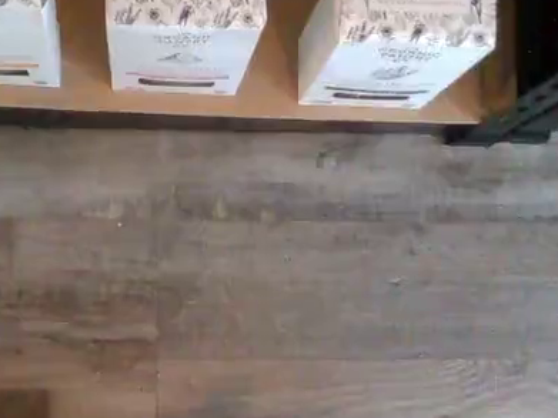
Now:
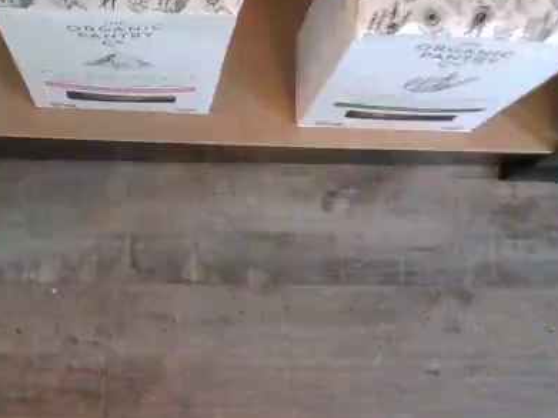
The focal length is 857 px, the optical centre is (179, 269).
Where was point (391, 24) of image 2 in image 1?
[361, 35]
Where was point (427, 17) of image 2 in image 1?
[384, 31]
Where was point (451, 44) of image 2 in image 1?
[400, 48]
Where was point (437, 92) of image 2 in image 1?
[394, 79]
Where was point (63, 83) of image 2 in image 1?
[139, 73]
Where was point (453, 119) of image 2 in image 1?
[407, 98]
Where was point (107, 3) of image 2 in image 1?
[181, 22]
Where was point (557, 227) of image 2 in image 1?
[487, 180]
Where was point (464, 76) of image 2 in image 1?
[410, 68]
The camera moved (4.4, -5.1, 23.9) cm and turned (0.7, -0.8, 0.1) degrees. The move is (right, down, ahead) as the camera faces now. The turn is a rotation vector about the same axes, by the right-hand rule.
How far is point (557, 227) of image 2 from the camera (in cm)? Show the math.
Same point in image 1: (487, 180)
Lens distortion: small
Without the rotation = (487, 180) rotated by (-0.7, 0.8, -0.1) degrees = (500, 190)
Parallax in x = 500 - 557 = -57 px
Pixels from centre = 500 - 179 = 321 px
Depth = (focal length · move right - pixels from centre · move ahead) / parallax = (857 · 4.4 - 321 · 23.9) / (-57) = (3770.8 - 7671.9) / (-57) = -3901.1 / (-57) = 68.4 cm
